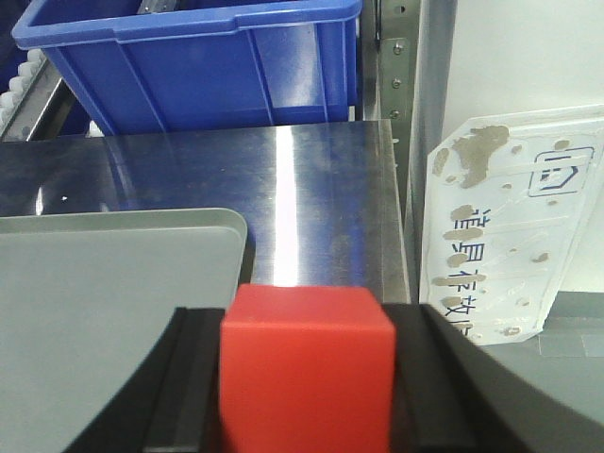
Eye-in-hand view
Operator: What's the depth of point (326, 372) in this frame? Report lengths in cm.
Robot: Approximately 8.8 centimeters.
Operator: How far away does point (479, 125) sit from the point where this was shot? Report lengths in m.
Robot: Roughly 0.736 meters from the viewpoint.
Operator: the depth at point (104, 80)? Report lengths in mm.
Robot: The depth is 507 millimeters.
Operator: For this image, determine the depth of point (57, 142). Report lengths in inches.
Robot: Its depth is about 21.9 inches.
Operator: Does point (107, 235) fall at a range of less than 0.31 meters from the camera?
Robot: No.
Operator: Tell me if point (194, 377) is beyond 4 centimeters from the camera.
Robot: Yes.
